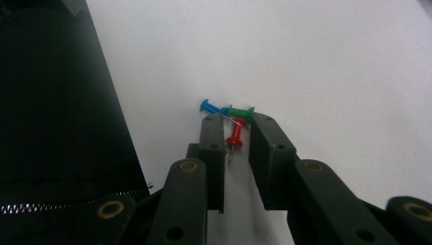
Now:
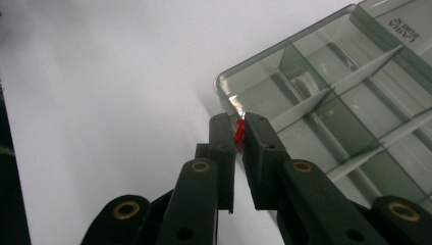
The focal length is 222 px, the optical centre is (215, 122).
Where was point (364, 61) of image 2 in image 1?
out of view
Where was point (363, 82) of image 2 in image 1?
out of view
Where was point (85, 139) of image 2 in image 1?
out of view
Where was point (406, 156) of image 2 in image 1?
out of view
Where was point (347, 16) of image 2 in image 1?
out of view
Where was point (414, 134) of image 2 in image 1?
out of view
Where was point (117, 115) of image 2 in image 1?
out of view
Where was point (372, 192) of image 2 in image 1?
out of view
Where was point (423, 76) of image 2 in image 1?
out of view
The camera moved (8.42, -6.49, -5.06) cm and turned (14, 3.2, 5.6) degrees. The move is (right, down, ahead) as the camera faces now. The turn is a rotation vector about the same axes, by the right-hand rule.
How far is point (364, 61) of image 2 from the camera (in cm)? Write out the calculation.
Same point in image 1: out of view, so can't triangulate
Depth ≈ 20.0 cm
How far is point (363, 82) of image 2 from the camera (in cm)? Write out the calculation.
Same point in image 1: out of view, so can't triangulate
Depth ≈ 19.1 cm
